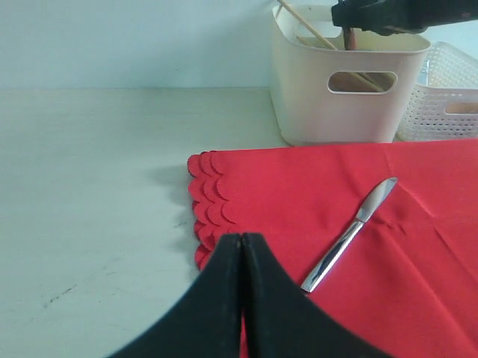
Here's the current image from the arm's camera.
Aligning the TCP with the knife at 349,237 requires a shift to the right.
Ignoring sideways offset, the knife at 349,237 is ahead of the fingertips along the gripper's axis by 0.202 meters.
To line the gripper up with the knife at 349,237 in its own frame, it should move 0.105 meters right and 0.117 meters down.
